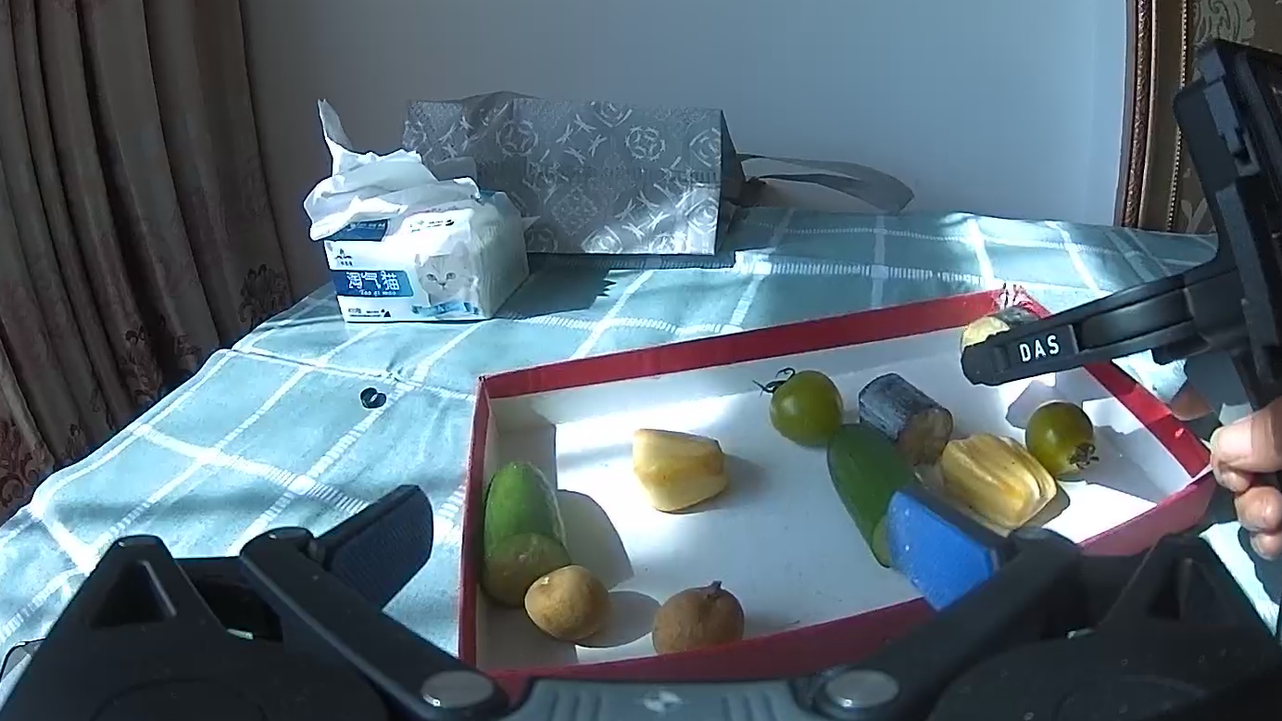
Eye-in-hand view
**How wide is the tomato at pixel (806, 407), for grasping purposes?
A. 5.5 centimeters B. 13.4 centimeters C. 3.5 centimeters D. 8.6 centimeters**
C

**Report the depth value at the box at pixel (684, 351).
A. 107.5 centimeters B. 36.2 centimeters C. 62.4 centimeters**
B

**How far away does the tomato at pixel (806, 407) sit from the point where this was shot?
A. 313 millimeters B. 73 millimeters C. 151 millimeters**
A

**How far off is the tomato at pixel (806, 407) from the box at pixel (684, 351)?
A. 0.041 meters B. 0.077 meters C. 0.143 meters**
B

